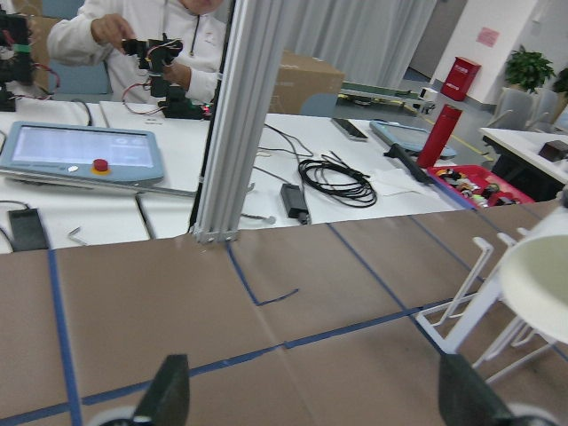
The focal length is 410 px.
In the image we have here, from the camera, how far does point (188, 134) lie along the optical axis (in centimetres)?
112.9

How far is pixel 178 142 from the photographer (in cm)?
107.6

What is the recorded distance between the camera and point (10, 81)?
965 mm

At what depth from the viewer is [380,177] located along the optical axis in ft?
4.112

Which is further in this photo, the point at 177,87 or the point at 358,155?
the point at 358,155

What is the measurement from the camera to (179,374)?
13.3 cm

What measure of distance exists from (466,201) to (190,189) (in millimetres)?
804

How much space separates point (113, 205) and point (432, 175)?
3.160ft

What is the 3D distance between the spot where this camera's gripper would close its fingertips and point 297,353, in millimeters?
404

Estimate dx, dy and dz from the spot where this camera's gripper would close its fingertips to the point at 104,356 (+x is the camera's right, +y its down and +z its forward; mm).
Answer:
(-218, 102, 304)

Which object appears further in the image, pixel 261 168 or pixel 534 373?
pixel 261 168

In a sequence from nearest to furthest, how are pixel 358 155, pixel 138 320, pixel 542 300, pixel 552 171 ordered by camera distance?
pixel 542 300
pixel 138 320
pixel 358 155
pixel 552 171

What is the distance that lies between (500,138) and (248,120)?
1930mm

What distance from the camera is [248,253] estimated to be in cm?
67.7

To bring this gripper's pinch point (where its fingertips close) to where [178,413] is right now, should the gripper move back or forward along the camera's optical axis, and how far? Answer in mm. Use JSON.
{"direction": "back", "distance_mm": 28}

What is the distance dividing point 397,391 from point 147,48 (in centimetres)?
107.4

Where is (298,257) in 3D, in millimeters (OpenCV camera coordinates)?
(21, 74, 705)

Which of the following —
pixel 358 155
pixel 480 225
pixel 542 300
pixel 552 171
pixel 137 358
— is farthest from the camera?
pixel 552 171

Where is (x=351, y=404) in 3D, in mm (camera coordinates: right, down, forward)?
(81, 233, 506)

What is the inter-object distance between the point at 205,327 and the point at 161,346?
62 millimetres

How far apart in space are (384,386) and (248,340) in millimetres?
189

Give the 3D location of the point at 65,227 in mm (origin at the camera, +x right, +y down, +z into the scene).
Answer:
(-380, 22, 708)

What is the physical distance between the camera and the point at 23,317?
474mm

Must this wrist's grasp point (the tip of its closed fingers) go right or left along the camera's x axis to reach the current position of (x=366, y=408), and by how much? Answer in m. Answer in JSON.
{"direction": "right", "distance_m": 0.086}

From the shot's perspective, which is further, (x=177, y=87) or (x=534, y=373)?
(x=177, y=87)

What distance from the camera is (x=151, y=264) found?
596 mm

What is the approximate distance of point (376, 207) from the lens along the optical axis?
1099 mm
